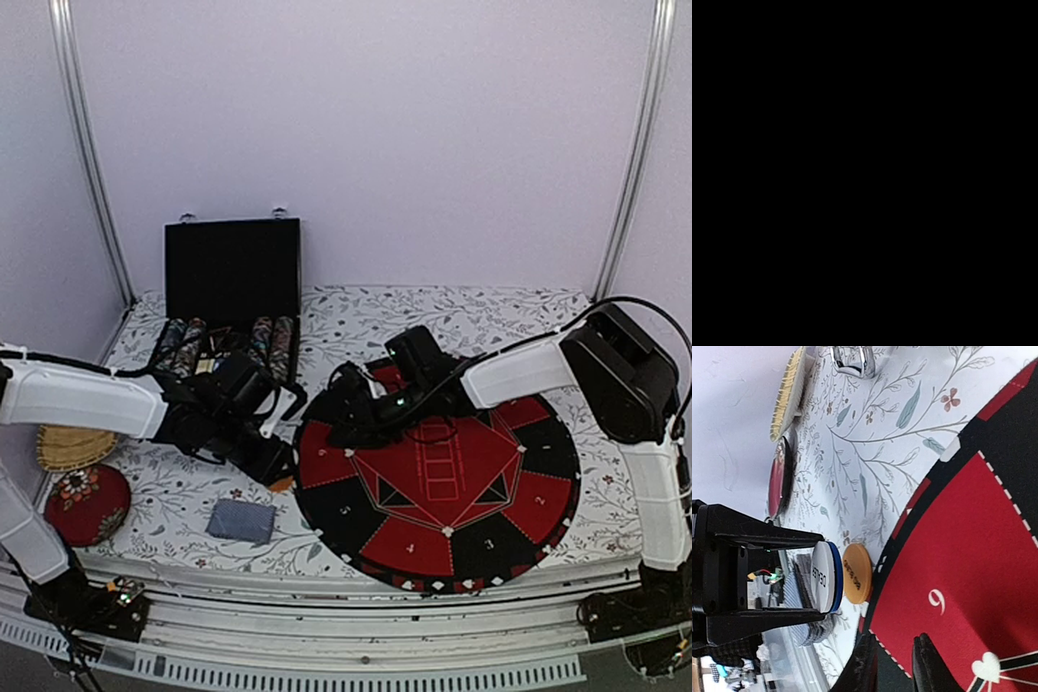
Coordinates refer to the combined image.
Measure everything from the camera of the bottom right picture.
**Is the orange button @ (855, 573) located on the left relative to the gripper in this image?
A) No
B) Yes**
B

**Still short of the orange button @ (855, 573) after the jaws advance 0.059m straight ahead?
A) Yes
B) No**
A

